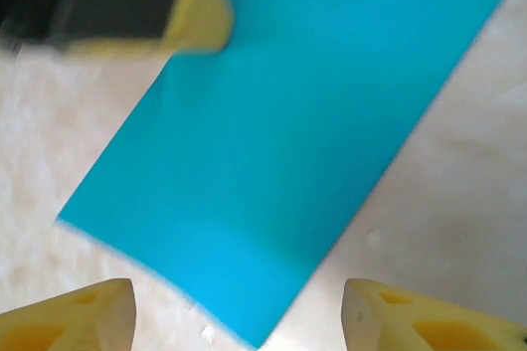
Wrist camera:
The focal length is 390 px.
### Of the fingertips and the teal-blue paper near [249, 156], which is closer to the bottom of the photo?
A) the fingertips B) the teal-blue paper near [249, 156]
A) the fingertips

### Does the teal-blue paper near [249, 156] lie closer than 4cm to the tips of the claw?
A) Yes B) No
B) No

